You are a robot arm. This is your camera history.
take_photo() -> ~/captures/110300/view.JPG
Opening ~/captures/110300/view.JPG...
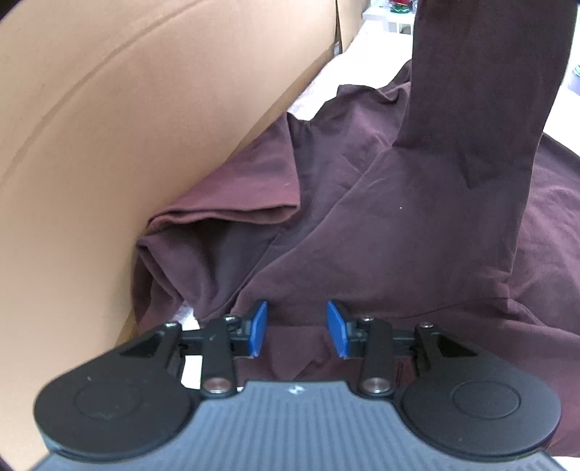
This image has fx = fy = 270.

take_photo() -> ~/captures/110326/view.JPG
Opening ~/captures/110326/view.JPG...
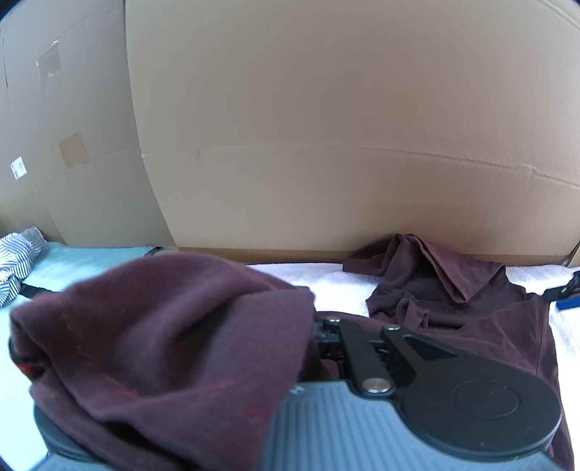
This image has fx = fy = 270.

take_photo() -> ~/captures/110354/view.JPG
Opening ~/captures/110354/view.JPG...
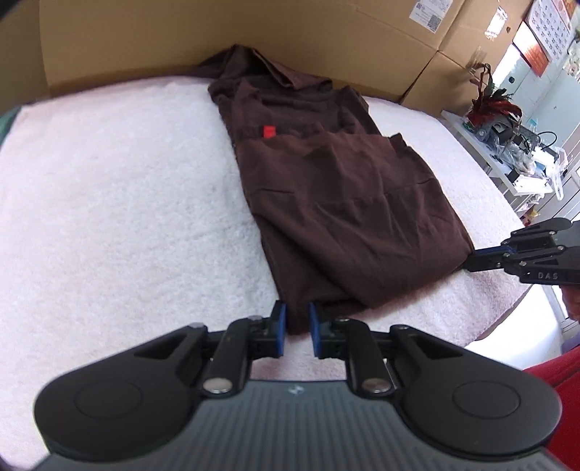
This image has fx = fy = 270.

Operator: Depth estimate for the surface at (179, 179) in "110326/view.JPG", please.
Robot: The camera is 26.8 centimetres from the surface at (179, 179) in "110326/view.JPG".
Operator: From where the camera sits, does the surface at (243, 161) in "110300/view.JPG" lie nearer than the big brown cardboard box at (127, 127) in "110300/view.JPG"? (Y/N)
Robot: N
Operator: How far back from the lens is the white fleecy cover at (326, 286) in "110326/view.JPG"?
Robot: About 30.7 centimetres from the camera.
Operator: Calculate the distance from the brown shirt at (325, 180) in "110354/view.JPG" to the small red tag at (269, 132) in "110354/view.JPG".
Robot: The distance is about 7.7 centimetres.
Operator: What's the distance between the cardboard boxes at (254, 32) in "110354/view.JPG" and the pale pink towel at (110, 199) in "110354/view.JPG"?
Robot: About 30.6 centimetres, straight-line.
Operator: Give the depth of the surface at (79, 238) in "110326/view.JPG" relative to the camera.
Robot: 39.4 centimetres from the camera.
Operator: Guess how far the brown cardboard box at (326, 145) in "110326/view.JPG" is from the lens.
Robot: Somewhere near 23.5 centimetres.
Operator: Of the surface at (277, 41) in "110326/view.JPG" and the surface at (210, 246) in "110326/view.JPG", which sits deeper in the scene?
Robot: The surface at (210, 246) in "110326/view.JPG" is deeper.
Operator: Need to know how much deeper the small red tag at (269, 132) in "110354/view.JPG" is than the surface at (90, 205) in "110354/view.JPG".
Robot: 7.3 centimetres.
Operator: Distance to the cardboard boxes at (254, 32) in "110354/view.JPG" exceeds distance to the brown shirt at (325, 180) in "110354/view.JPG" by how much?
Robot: That's about 7.2 centimetres.
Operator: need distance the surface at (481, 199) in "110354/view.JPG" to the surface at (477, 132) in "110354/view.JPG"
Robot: About 34.8 centimetres, straight-line.
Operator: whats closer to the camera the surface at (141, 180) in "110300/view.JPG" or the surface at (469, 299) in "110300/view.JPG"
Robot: The nearer one is the surface at (469, 299) in "110300/view.JPG".
